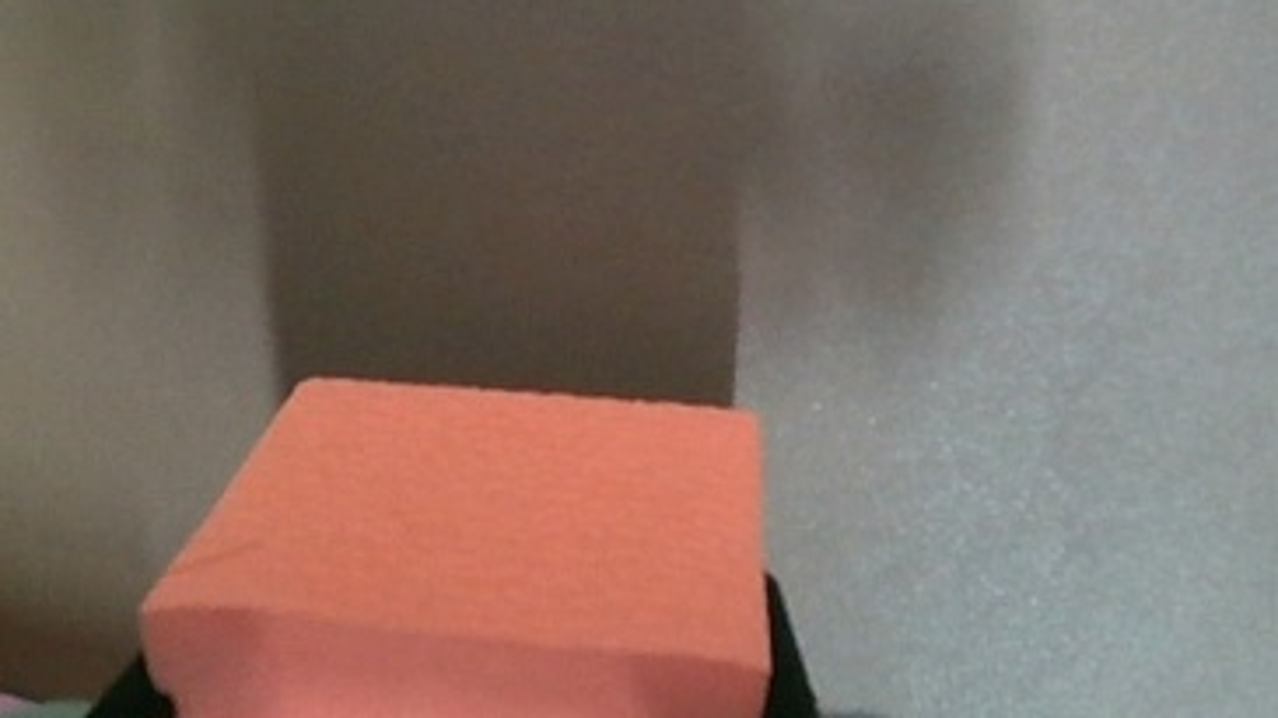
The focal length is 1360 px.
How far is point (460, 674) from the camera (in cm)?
12.0
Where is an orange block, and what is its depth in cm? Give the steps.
Pixel: (456, 639)
Opposite edges: (169, 689), (761, 689)
Size in the image = 761 - 169 = 592 px
Actual size: about 5.6 cm
Depth = focal length * actual size / size in the image = 1360 * 5.6 / 592 = 12.9 cm
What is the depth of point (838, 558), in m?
0.19
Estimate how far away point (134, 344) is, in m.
0.21
